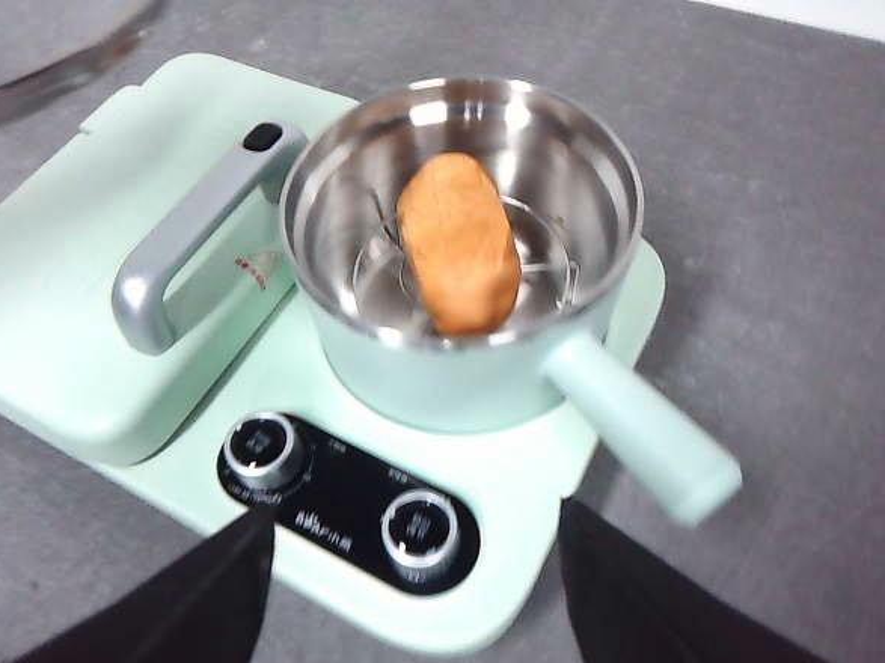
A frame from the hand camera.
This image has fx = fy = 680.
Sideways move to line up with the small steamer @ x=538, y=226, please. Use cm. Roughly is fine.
Best guess: 6 cm to the right.
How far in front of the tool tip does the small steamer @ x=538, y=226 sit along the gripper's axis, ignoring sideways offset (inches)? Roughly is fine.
It's 9 in.
